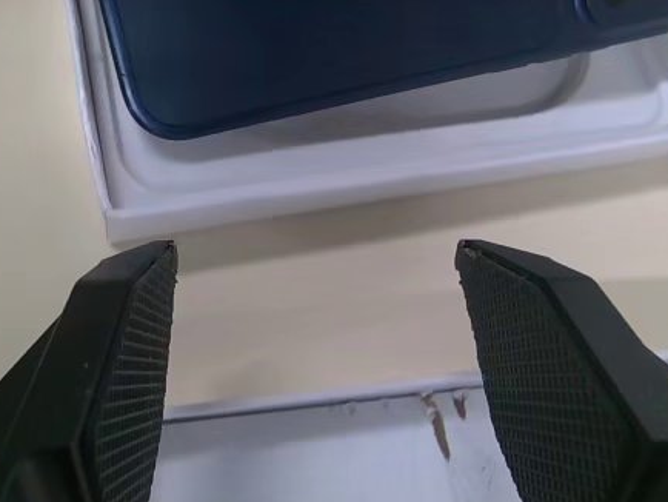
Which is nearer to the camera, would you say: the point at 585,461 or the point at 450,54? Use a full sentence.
The nearer to the camera, of the point at 585,461 and the point at 450,54, is the point at 585,461.
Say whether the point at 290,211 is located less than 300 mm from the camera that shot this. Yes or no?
Yes
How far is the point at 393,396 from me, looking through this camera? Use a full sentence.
The point at 393,396 lies at roughly 141 mm from the camera.
